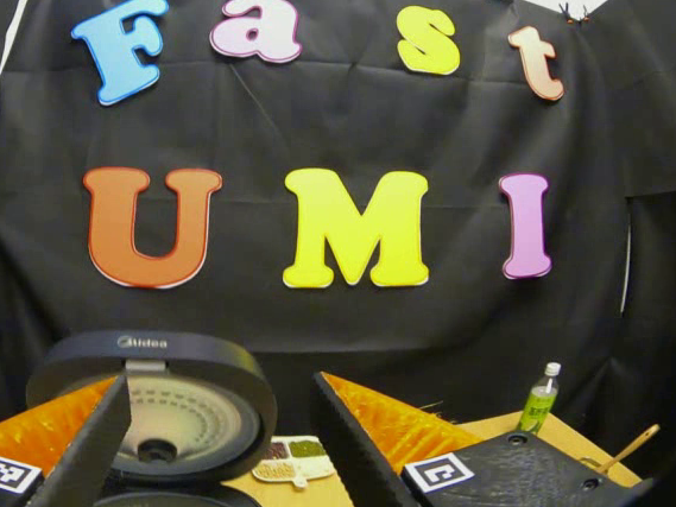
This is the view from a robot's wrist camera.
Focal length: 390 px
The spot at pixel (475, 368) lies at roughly 92 cm from the camera.
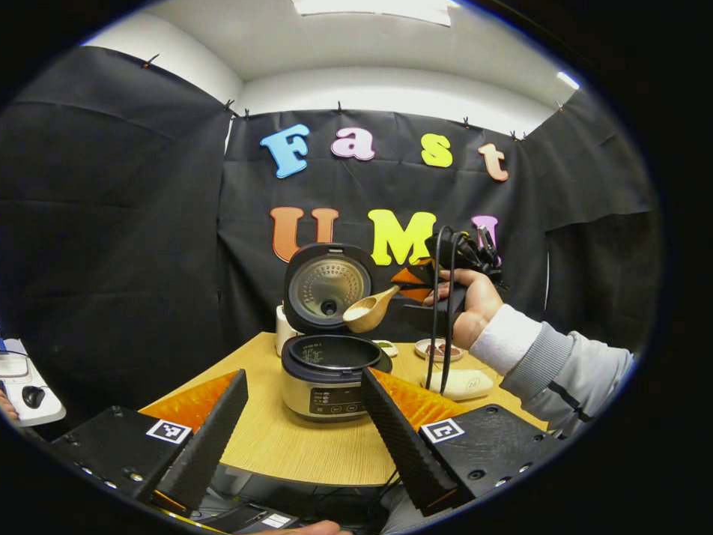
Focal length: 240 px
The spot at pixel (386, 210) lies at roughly 111 cm from the camera.
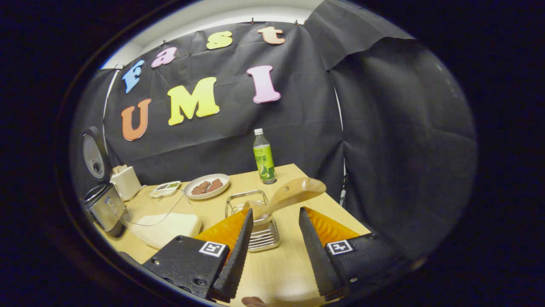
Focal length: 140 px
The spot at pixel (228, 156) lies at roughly 76 cm from the camera.
